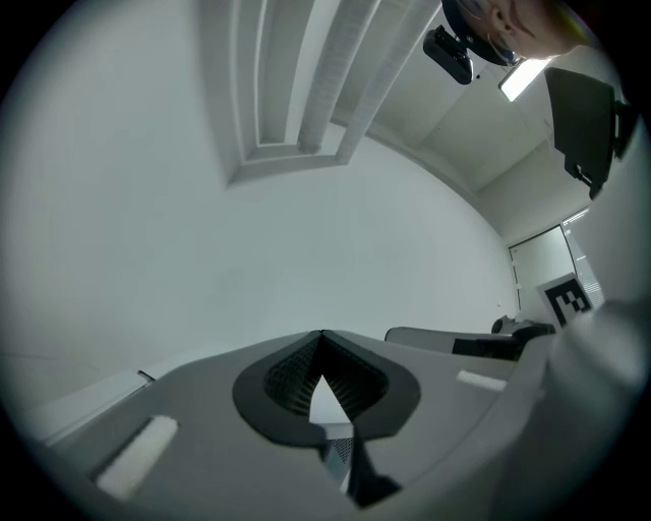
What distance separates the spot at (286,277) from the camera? 50.9cm
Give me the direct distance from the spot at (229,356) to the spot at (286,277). 44.8cm
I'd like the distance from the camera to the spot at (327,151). 83.4cm
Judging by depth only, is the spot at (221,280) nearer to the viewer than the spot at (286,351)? no
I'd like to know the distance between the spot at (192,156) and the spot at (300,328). 62.4cm
